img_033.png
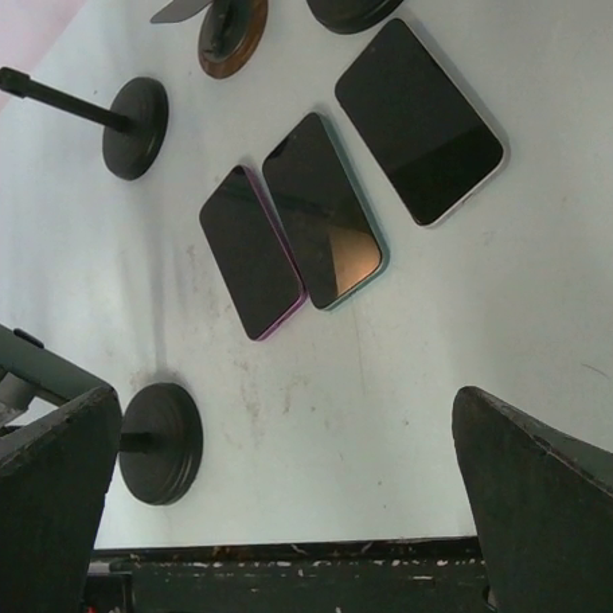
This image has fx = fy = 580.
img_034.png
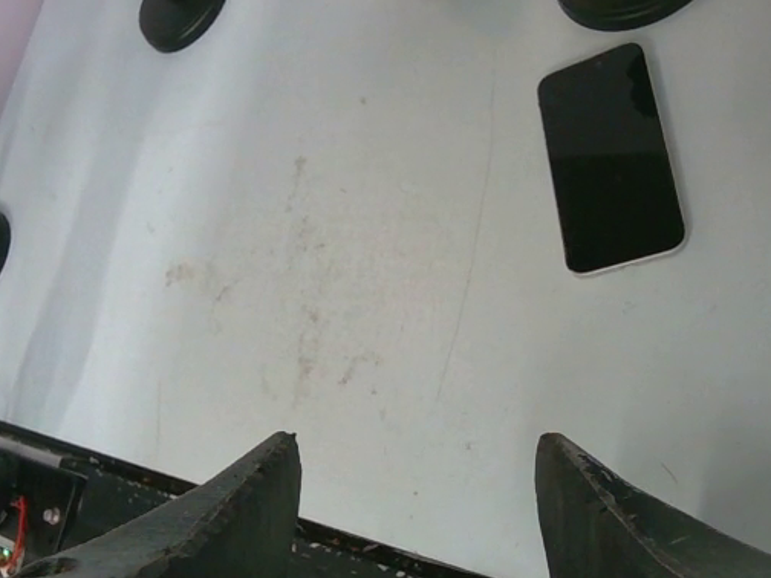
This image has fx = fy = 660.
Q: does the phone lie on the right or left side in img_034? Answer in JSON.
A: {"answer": "right"}
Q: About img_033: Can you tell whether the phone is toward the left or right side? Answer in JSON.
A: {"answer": "right"}
